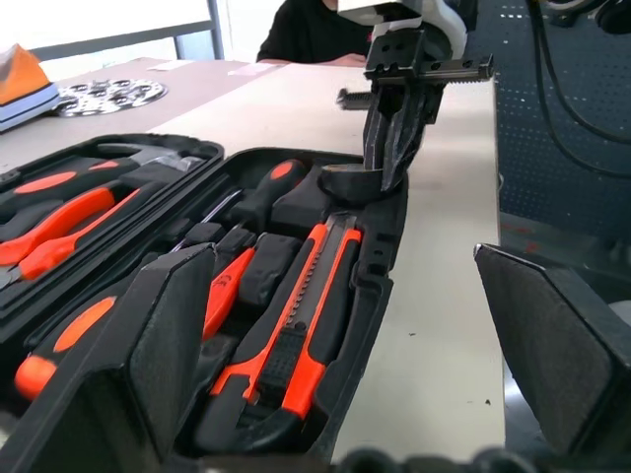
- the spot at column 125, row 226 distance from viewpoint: 21.7 centimetres
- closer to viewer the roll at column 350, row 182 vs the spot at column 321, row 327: the spot at column 321, row 327
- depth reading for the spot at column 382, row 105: 26.1 centimetres
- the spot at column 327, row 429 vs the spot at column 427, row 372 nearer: the spot at column 327, row 429
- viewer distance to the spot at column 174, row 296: 7.4 centimetres
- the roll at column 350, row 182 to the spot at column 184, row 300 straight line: 18.7 centimetres
